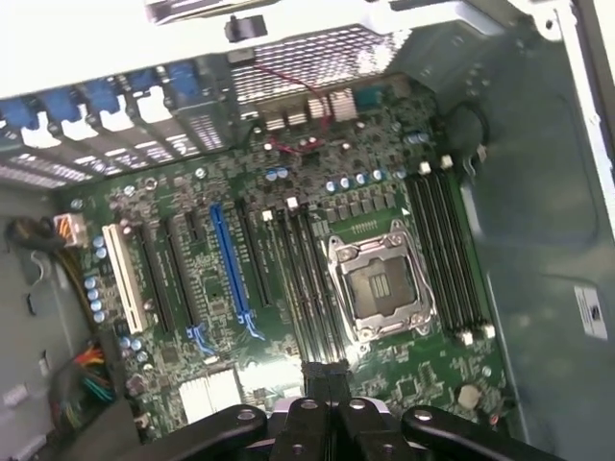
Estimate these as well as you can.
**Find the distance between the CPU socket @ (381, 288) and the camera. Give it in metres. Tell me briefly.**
Looks like 0.327 m.

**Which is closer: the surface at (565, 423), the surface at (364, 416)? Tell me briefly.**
Closer: the surface at (364, 416)

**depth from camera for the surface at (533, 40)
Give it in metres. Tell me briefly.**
Roughly 0.208 m.

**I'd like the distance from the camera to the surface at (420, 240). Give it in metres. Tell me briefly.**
It's 0.332 m away.

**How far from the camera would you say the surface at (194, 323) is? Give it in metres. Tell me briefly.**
The camera is 0.305 m from the surface at (194, 323).

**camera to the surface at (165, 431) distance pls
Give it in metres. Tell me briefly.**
That's 0.311 m.

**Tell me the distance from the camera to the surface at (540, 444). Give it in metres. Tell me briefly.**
It's about 0.317 m away.

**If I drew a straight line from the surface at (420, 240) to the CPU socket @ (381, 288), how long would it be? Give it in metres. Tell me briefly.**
It's about 0.055 m.

